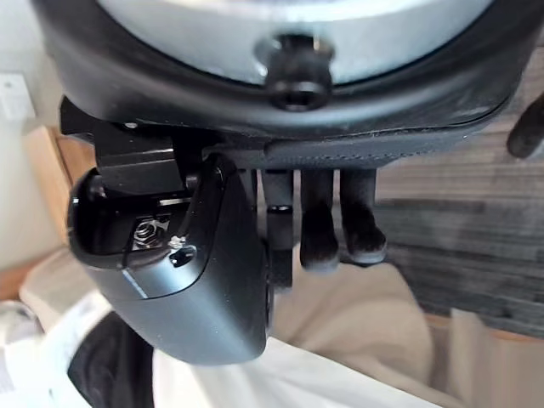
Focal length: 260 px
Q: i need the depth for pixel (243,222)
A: Looks like 7.5 centimeters.
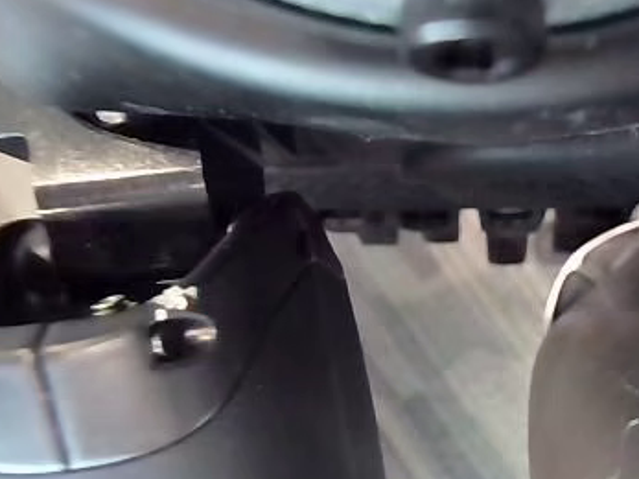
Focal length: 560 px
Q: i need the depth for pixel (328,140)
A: Looks like 6.8 centimeters.
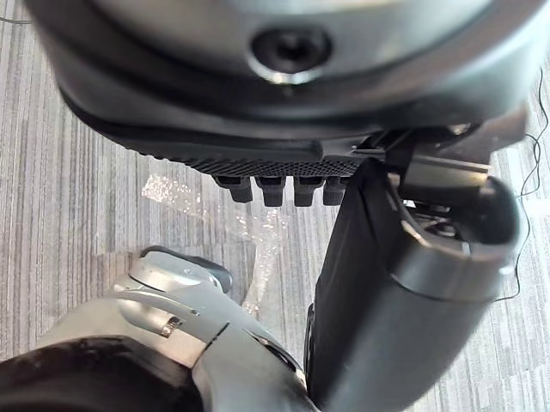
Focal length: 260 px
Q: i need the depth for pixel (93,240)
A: Looks like 49.3 centimeters.
